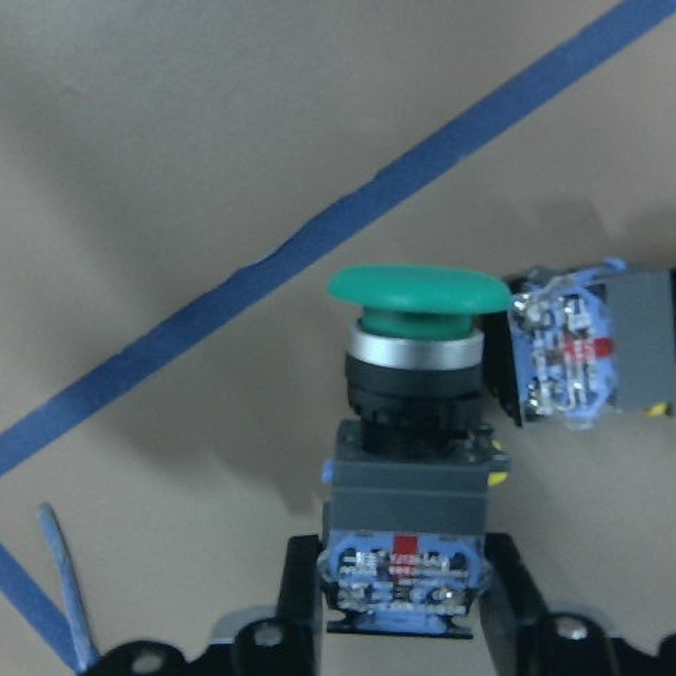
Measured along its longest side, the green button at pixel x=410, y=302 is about 0.034 m.
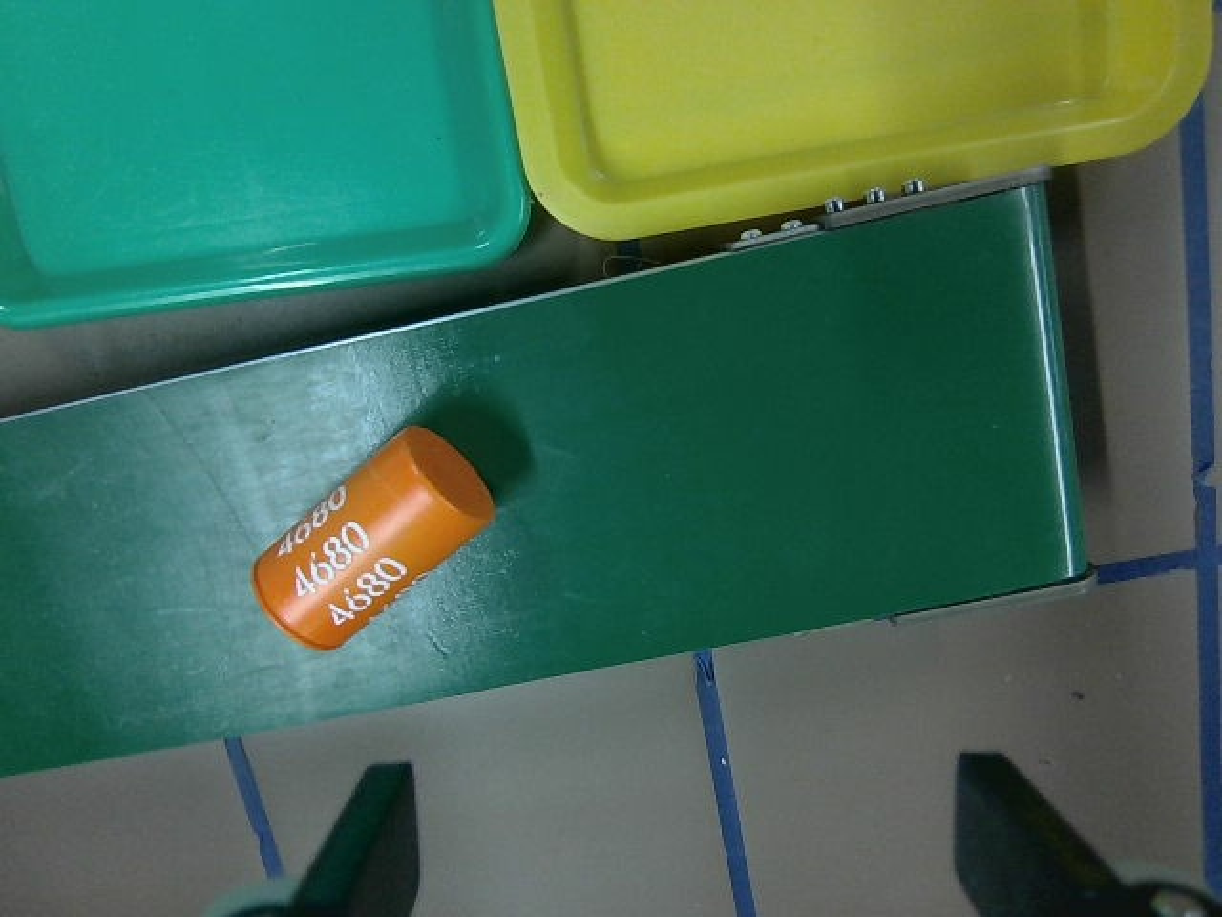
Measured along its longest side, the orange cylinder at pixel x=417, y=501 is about 0.091 m.
